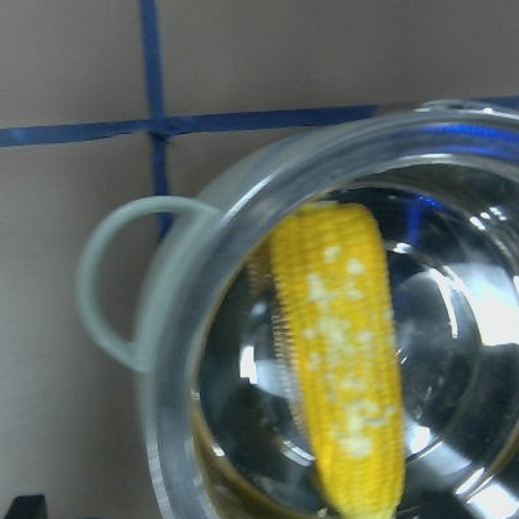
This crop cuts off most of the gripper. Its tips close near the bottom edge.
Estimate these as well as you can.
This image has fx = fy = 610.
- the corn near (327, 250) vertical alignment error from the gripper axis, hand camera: Up by 0.061 meters.
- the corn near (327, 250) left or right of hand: Right.
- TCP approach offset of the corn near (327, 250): 0.152 meters.
